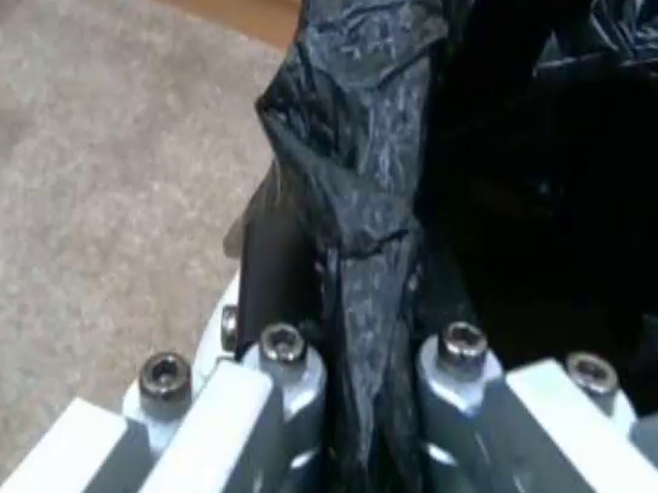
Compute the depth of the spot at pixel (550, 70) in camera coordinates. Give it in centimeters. 19.6
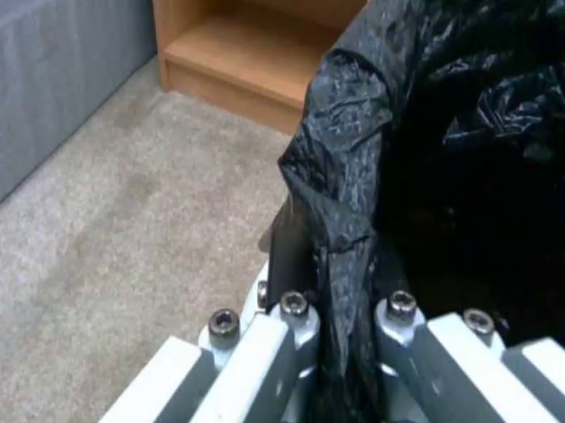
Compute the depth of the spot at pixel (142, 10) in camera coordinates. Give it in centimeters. 72.6
